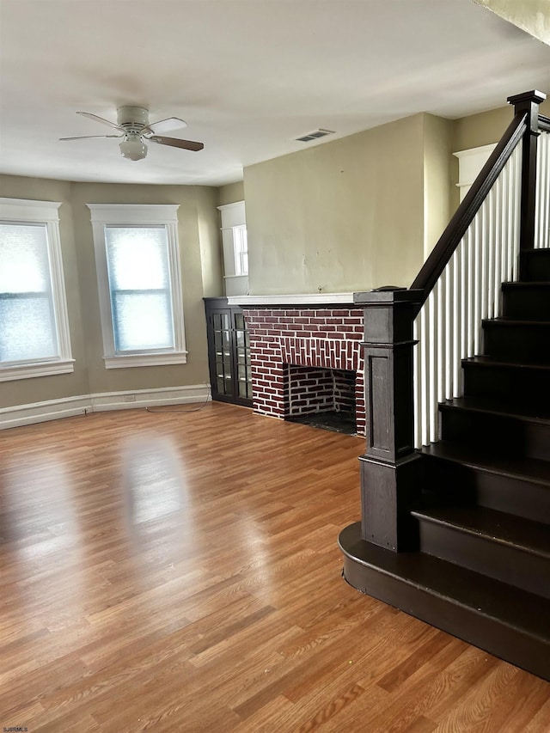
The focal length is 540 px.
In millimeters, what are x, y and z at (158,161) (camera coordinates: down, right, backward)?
(-1980, -1123, -5184)

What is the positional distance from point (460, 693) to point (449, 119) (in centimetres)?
404

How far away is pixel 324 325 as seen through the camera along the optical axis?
4.93 meters

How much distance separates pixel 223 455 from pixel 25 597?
210cm

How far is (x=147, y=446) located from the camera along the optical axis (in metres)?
4.79

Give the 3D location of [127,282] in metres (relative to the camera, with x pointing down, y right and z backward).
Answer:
(-0.98, -1.72, -6.28)

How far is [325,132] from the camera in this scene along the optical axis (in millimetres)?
4512

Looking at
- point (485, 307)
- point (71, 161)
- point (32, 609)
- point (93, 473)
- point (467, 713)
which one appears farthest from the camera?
point (71, 161)

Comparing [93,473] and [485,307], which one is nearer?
[485,307]

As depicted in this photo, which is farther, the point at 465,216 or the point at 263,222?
the point at 263,222

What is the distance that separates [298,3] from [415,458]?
2.16 meters

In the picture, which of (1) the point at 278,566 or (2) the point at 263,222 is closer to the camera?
(1) the point at 278,566

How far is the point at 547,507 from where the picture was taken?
2078mm

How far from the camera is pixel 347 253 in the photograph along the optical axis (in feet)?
15.7

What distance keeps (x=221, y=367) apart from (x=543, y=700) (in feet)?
17.3

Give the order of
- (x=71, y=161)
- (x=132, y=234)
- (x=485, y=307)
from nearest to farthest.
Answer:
(x=485, y=307), (x=71, y=161), (x=132, y=234)

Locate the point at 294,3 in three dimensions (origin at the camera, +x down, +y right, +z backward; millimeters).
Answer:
(-1693, 90, -2504)

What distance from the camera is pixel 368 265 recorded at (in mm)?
4605

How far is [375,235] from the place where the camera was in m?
4.52

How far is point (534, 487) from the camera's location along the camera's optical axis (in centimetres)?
211

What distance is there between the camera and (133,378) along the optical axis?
6449 millimetres

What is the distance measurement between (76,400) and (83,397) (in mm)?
84

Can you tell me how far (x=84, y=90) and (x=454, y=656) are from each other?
361cm
